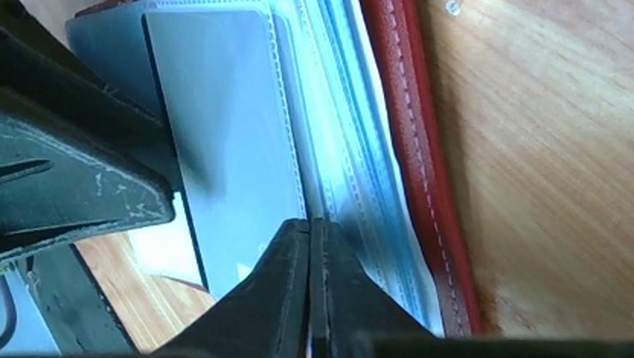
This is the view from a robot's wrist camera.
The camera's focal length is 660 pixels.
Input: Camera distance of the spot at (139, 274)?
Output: 11.5 inches
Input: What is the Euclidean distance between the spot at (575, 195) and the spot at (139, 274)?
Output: 8.8 inches
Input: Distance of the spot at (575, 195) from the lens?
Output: 4.3 inches
